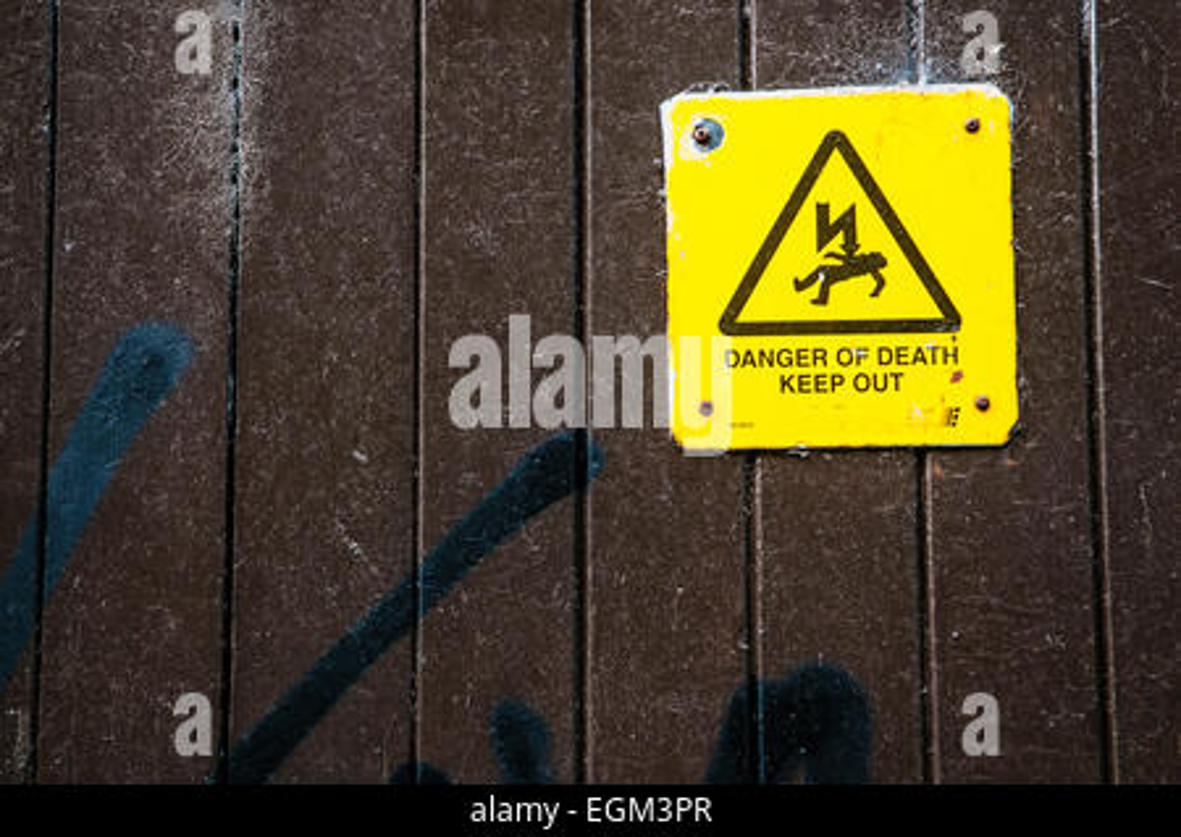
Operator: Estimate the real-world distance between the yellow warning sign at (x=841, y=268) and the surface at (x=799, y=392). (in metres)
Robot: Around 0.074 meters
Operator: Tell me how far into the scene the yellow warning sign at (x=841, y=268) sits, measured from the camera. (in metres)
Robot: Around 0.917 meters
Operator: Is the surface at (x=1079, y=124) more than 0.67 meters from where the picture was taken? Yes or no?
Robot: Yes
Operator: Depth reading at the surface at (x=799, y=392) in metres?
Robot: Around 0.918 meters
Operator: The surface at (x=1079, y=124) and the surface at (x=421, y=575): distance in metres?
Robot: Around 0.461 meters
